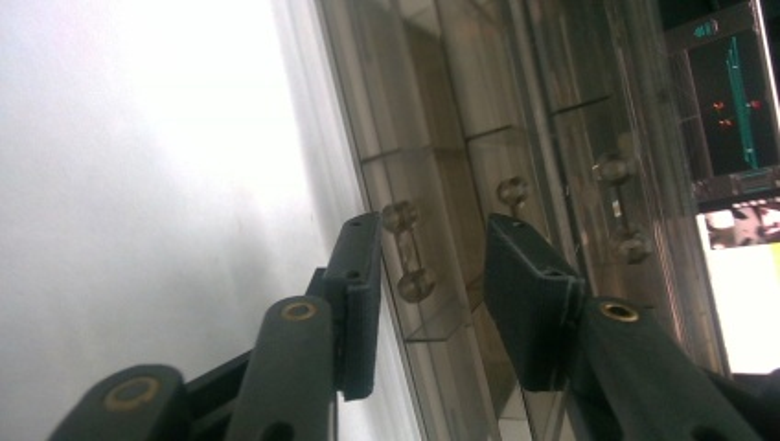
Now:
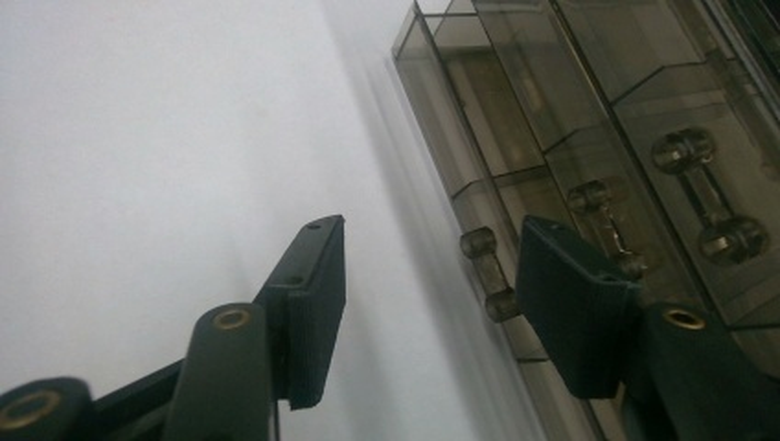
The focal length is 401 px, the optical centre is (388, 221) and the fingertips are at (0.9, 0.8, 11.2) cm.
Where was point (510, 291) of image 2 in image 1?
[423, 272]
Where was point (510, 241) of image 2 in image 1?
[428, 219]
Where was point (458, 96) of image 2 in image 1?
[365, 48]
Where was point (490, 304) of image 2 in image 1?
[407, 283]
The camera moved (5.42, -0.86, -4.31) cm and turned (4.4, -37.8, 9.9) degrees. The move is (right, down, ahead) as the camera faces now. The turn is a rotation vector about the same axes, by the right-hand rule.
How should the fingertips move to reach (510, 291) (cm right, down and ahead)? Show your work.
Same point in image 1: (423, 272)
Lens distortion: small
Without the rotation = (423, 272) rotated by (-4.4, 37.8, -9.9) degrees = (778, 291)
Disparity in x = 778 - 510 = 268 px
Pixels from centre = 778 - 388 = 390 px
Depth = (focal length * move right - pixels from centre * move ahead) / disparity = (401 * 5.42 - 390 * (-4.31)) / 268 = (2173.42 - (-1680.9)) / 268 = 3854.32 / 268 = 14.4 cm
Right of the camera = (x - centre x) * depth / focal length = (510 - 388) * 14.4 / 401 = 4.4 cm
Down from the camera = (y - centre y) * depth / focal length = (291 - 221) * 14.4 / 401 = 2.5 cm
From the fingertips = (right, down, depth) - fingertips = (4.4, 2.5, 14.4) - (0.9, 0.8, 11.2) = (3.5, 1.7, 3.2) cm
Between the fingers? no
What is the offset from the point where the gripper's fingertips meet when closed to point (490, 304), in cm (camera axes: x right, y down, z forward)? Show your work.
Same point in image 1: (407, 283)
Lens distortion: small
Without the rotation = (407, 283) rotated by (-4.4, 37.8, -9.9) degrees = (753, 307)
Disparity in x = 753 - 490 = 263 px
Pixels from centre = 753 - 388 = 365 px
Depth = (focal length * move right - pixels from centre * move ahead) / disparity = (401 * 5.42 - 365 * (-4.31)) / 263 = (2173.42 - (-1573.15)) / 263 = 3746.57 / 263 = 14.2 cm
Right of the camera = (x - centre x) * depth / focal length = (490 - 388) * 14.2 / 401 = 3.6 cm
Down from the camera = (y - centre y) * depth / focal length = (304 - 221) * 14.2 / 401 = 2.9 cm
From the fingertips = (right, down, depth) - fingertips = (3.6, 2.9, 14.2) - (0.9, 0.8, 11.2) = (2.7, 2.1, 3.0) cm
Between the fingers? no
